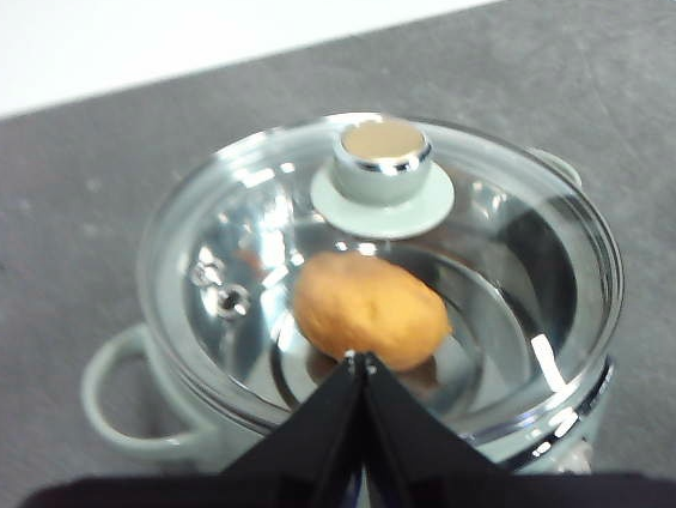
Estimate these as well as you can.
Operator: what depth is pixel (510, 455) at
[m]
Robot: 0.209
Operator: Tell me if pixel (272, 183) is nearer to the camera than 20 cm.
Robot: no
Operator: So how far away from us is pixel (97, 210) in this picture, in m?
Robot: 0.542
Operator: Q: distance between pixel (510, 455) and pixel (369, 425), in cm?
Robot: 12.7
